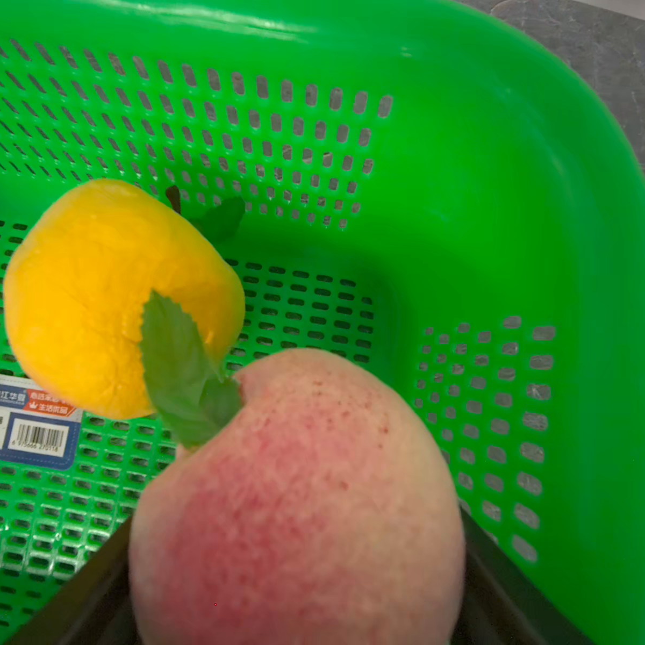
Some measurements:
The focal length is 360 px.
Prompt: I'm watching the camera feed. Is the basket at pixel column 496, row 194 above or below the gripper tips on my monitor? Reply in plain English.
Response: The basket at pixel column 496, row 194 appears above the gripper tips in the 2D image.

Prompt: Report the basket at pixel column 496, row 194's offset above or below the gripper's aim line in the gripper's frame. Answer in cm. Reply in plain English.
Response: For the arm to point straight at the basket at pixel column 496, row 194, its up/down shift in gripper coordinates is 7.0 centimetres up.

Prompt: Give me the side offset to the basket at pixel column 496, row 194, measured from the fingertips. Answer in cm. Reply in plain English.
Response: The horizontal offset in the image from the tool tip to the basket at pixel column 496, row 194 is 5.6 centimetres to the right.

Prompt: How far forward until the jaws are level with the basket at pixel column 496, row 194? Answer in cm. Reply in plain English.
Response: In the pointing direction, the distance still to close between the jaws and the basket at pixel column 496, row 194 is 4.4 centimetres.

